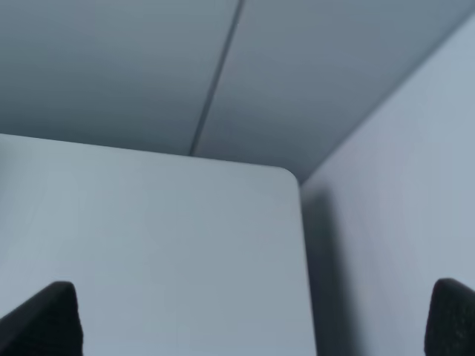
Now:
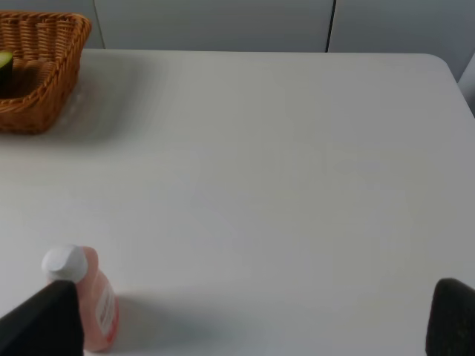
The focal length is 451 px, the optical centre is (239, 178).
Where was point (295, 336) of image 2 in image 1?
out of view
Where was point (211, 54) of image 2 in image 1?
[78, 154]
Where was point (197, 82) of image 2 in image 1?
[58, 195]
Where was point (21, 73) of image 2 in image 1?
out of view
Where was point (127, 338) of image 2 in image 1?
out of view
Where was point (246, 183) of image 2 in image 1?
[90, 339]
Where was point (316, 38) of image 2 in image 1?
[195, 125]
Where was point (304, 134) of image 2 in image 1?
[158, 273]
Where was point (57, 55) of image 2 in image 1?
out of view
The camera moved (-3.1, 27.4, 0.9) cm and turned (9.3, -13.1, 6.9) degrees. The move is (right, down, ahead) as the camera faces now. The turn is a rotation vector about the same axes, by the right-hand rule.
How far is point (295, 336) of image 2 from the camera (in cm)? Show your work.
Match in image 1: out of view, so can't triangulate
Depth by eye ≈ 38.4 cm
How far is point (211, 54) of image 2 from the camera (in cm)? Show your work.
Match in image 1: (78, 154)
Lens distortion: small
With the camera's turn undone = (78, 154) rotated by (-9.3, 13.1, -6.9) degrees = (189, 240)
Parallax in y = 240 - 54 = 186 px
Pixels from centre = 240 - 178 = 62 px
Depth = (focal length × move down - pixels from centre × move ahead) / parallax = (451 × 27.4 - 62 × 0.9) / 186 = (12357.4 - 55.8) / 186 = 12301.6 / 186 = 66.1 cm
